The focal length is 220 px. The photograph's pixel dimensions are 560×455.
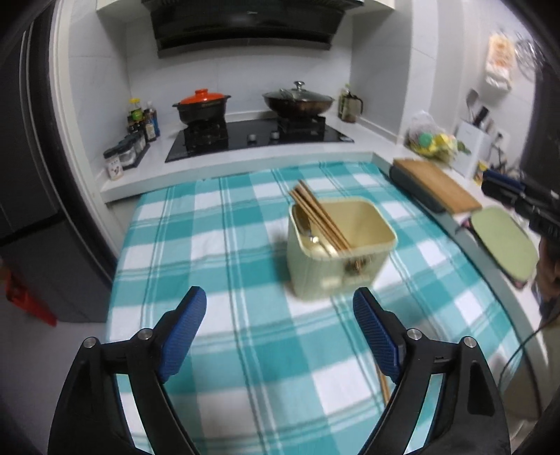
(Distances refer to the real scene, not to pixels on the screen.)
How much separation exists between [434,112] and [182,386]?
4.292 feet

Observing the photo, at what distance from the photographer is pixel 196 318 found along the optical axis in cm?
10.4

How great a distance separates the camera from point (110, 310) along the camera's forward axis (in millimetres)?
315

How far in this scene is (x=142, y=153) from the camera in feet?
2.40

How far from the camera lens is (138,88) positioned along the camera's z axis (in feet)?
2.48

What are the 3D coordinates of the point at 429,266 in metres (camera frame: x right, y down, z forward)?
(0.351, 0.082, 0.408)

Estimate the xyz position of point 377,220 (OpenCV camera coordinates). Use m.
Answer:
(0.177, -0.020, 0.356)

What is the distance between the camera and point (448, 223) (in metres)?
0.47

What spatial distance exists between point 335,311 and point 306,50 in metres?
1.24

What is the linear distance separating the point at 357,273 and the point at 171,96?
45.43 inches

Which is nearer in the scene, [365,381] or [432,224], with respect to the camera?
[365,381]

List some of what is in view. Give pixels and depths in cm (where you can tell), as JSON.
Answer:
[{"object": "green mat", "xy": [503, 241]}, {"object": "lidded wok", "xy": [297, 100], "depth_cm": 70.8}, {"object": "wooden cutting board", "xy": [437, 183], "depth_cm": 54.5}, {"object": "orange-lidded pot", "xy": [201, 105], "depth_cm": 68.1}, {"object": "cream square utensil holder", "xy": [341, 248]}, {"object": "teal checked cloth", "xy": [217, 252], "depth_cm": 44.1}]

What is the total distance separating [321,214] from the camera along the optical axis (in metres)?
0.37

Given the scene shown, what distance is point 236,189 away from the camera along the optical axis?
24.15 inches

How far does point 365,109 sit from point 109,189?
1263 millimetres

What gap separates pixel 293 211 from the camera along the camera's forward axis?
35.7 cm

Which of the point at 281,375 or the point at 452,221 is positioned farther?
the point at 452,221

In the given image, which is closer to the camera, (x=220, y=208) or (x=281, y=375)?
(x=281, y=375)
